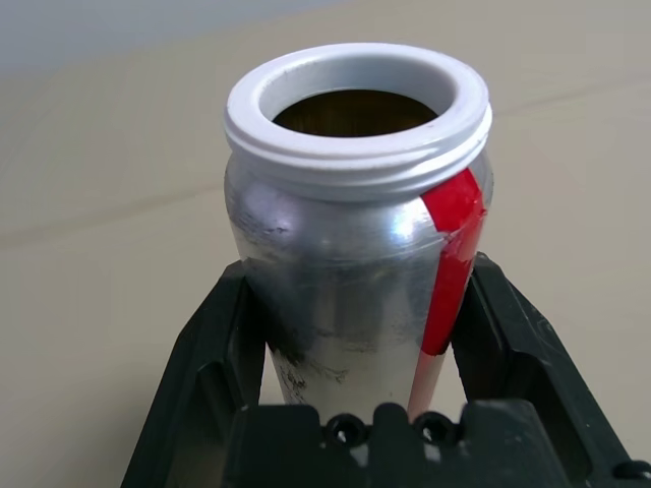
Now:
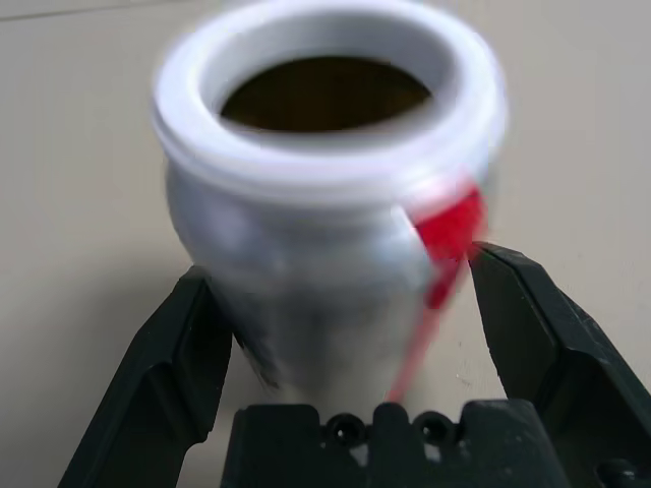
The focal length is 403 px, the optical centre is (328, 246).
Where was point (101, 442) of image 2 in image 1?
on the gripper
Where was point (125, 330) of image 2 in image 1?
out of view
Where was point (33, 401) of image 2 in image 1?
out of view
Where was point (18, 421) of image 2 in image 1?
out of view
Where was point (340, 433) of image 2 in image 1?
on the gripper
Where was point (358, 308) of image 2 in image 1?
moved
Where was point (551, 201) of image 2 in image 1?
hidden
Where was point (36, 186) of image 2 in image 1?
[28, 420]
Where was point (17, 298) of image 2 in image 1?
out of view
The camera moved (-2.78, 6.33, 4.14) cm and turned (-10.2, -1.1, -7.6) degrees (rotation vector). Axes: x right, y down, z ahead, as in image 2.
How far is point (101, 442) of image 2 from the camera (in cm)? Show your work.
In image 1: it moves with the camera, so can't triangulate
Estimated depth ≈ 6.3 cm
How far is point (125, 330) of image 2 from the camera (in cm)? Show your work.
In image 1: out of view, so can't triangulate
Estimated depth ≈ 15.0 cm
